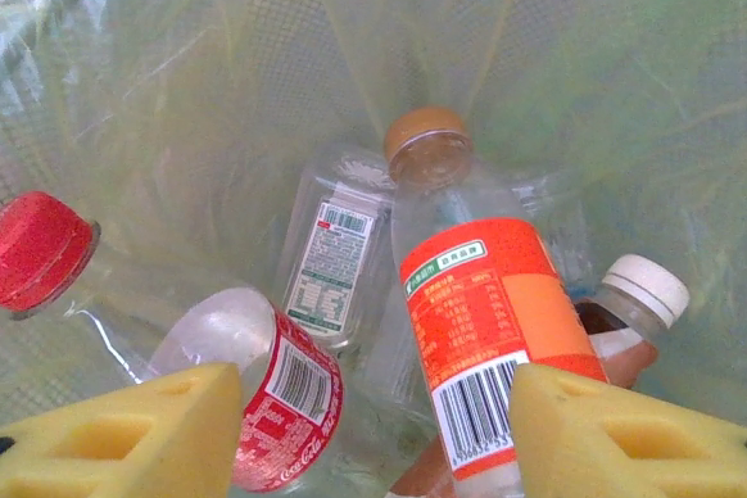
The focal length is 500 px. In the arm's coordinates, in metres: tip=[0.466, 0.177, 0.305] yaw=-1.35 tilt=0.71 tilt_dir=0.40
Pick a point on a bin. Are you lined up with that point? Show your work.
Bin: pixel (574, 22)
Spot straight below the gripper: (413, 355)
Error right in the image: about 0.058 m
Error up in the image: about 0.106 m
Image right, in the arm's axes = (cos(yaw), sin(yaw)) = (cos(-1.35), sin(-1.35)) = (0.219, -0.976)
Image up, in the arm's axes = (-sin(yaw), cos(yaw)) = (0.976, 0.219)
Move = error right * image right + error up * image up = 0.058 * (0.219, -0.976) + 0.106 * (0.976, 0.219) = (0.116, -0.033) m
Target = tip + move = (0.466, 0.177) + (0.116, -0.033) = (0.582, 0.144) m
Distance to move = sqrt(0.116^2 + (-0.033)^2) = 0.121 m
Lined up (within 0.02 m)? 0.121 >= 0.02, so no
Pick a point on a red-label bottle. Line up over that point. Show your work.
Red-label bottle: pixel (281, 388)
Spot straight below the gripper: (413, 355)
Error right in the image: about -0.043 m
Error up in the image: about -0.011 m
Image right, in the arm's axes = (cos(yaw), sin(yaw)) = (cos(-1.35), sin(-1.35)) = (0.219, -0.976)
Image up, in the arm's axes = (-sin(yaw), cos(yaw)) = (0.976, 0.219)
Move = error right * image right + error up * image up = -0.043 * (0.219, -0.976) + (-0.011) * (0.976, 0.219) = (-0.020, 0.040) m
Target = tip + move = (0.466, 0.177) + (-0.020, 0.040) = (0.446, 0.217) m
Distance to move = sqrt((-0.020)^2 + 0.040^2) = 0.045 m
Lined up before moving (within 0.02 m)? 0.045 >= 0.02, so no
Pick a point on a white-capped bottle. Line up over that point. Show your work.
White-capped bottle: pixel (638, 291)
Spot straight below the gripper: (413, 355)
Error right in the image: about 0.090 m
Error up in the image: about 0.022 m
Image right, in the arm's axes = (cos(yaw), sin(yaw)) = (cos(-1.35), sin(-1.35)) = (0.219, -0.976)
Image up, in the arm's axes = (-sin(yaw), cos(yaw)) = (0.976, 0.219)
Move = error right * image right + error up * image up = 0.090 * (0.219, -0.976) + 0.022 * (0.976, 0.219) = (0.041, -0.083) m
Target = tip + move = (0.466, 0.177) + (0.041, -0.083) = (0.507, 0.094) m
Distance to move = sqrt(0.041^2 + (-0.083)^2) = 0.093 m
Lined up before moving (within 0.02 m)? 0.093 >= 0.02, so no
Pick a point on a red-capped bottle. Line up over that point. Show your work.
Red-capped bottle: pixel (31, 254)
Spot straight below the gripper: (413, 355)
Error right in the image: about -0.089 m
Error up in the image: about 0.027 m
Image right, in the arm's axes = (cos(yaw), sin(yaw)) = (cos(-1.35), sin(-1.35)) = (0.219, -0.976)
Image up, in the arm's axes = (-sin(yaw), cos(yaw)) = (0.976, 0.219)
Move = error right * image right + error up * image up = -0.089 * (0.219, -0.976) + 0.027 * (0.976, 0.219) = (0.007, 0.093) m
Target = tip + move = (0.466, 0.177) + (0.007, 0.093) = (0.473, 0.270) m
Distance to move = sqrt(0.007^2 + 0.093^2) = 0.093 m
Lined up before moving (within 0.02 m)? 0.093 >= 0.02, so no
